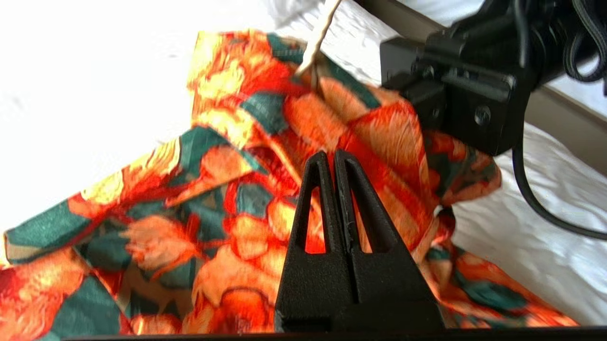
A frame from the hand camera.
How far from the camera would you say the point at column 40, row 113 is, in inches? Leave out the unit. 25.7
Does the camera see the point at column 135, row 140 from a shorter distance than the point at column 463, row 270? Return a boolean. false
How far is the point at column 22, row 103 from where the picture was taken, in inches? Leave out the unit. 26.4
Is the distance from the camera to the point at column 88, row 45 greater than the distance to the point at column 556, row 292? Return a boolean. true
i need the depth for the point at column 56, row 168
I need it in inches. Leave out the unit. 22.3
